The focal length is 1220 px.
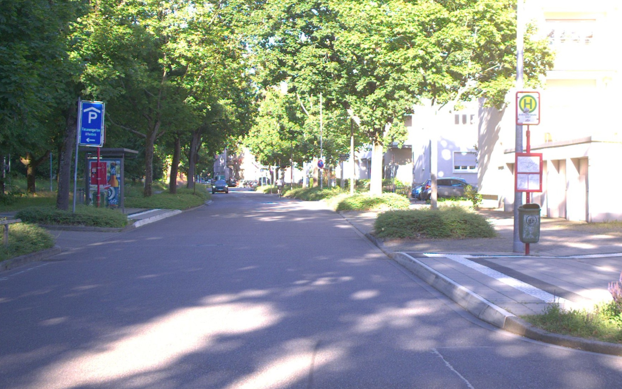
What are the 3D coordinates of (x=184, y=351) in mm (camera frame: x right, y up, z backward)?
(-1084, -1337, -10507)

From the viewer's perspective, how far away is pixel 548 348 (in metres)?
11.0

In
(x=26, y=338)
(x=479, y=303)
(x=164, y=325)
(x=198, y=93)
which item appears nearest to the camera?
(x=26, y=338)

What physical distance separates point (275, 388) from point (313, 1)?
137 feet

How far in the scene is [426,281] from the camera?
18.2 metres

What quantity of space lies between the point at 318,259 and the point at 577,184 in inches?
675

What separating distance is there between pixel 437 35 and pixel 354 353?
19.4 metres

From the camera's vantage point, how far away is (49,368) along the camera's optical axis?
9.68m

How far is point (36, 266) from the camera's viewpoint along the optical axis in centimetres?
2092

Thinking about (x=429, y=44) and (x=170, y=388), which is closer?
(x=170, y=388)

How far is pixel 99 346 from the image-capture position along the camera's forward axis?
10772 millimetres

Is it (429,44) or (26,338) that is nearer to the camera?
(26,338)

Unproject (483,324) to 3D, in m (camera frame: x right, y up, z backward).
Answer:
(1.81, -1.35, -12.82)

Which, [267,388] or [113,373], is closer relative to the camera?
[267,388]

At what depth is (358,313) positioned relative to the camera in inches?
535

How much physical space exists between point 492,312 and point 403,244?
1380 cm

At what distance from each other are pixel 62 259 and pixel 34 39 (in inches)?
200

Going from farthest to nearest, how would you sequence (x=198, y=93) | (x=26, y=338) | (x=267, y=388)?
(x=198, y=93) > (x=26, y=338) > (x=267, y=388)

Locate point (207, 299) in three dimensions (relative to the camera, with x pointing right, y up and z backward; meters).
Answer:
(-1.28, -1.28, -15.03)

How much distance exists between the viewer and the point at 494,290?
1492cm

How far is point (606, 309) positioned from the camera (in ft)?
39.1

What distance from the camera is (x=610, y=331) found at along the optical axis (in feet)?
36.9

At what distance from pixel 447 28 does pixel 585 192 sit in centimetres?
899
